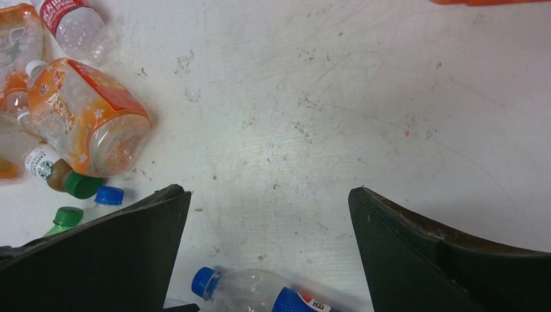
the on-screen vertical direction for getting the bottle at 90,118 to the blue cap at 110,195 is down
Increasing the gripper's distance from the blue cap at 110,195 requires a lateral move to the right.
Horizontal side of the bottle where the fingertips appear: right
